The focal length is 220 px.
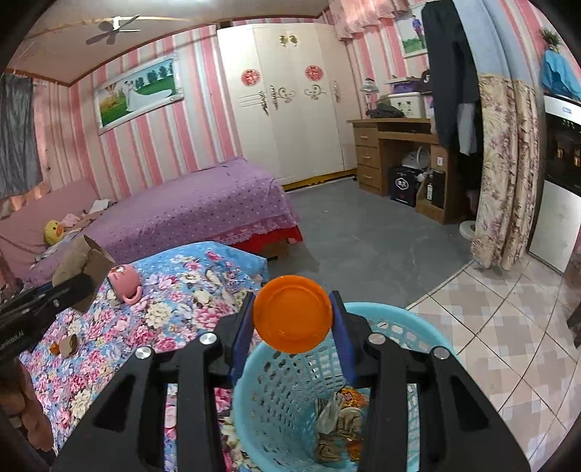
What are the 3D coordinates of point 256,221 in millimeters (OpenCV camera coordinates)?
(-171, -87, 1117)

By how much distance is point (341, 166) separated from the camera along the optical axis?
8.632 ft

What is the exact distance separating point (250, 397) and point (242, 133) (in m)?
2.366

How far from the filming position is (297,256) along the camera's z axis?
132.0cm

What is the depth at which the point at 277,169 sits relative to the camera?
2.406m

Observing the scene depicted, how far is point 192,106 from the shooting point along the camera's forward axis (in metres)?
2.300

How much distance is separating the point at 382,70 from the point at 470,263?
2134 millimetres

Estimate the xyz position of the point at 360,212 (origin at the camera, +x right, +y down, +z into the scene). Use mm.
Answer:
(552, -208, 1722)

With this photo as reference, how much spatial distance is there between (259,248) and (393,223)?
0.949 m

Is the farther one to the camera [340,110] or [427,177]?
[340,110]

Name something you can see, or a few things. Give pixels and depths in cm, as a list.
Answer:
- orange plastic lid (292, 314): 10.3 cm
- basket (269, 396): 24.3 cm

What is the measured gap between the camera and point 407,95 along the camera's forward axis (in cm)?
144.3

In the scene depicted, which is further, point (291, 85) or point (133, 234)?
point (291, 85)

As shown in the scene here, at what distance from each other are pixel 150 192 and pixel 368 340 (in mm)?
2428

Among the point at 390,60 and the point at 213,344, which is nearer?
the point at 213,344

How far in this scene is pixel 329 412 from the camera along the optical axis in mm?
294

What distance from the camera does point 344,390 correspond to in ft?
1.126

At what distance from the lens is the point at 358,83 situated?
7.262ft
